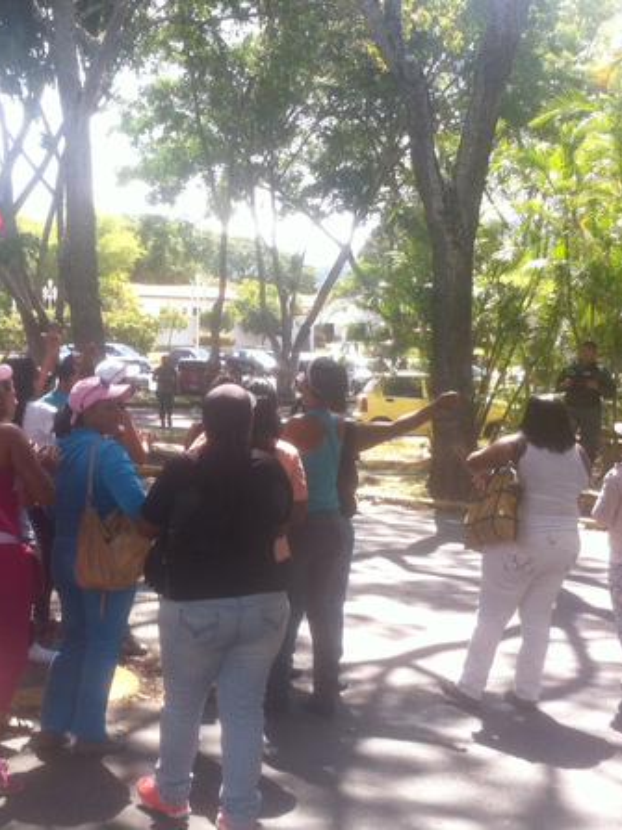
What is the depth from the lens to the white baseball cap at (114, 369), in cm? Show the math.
Opposite edges: (97, 365), (137, 378)
True size parallel to the image plane ≈ 19.0 cm
Size in the image = √((137 − 97)² + (378 − 365)²) = 42 px
Focal length ≈ 1350 px
Distance from the camera = focal length × true size / size in the image = 1350 × 19.0 / 42 = 610.7 cm
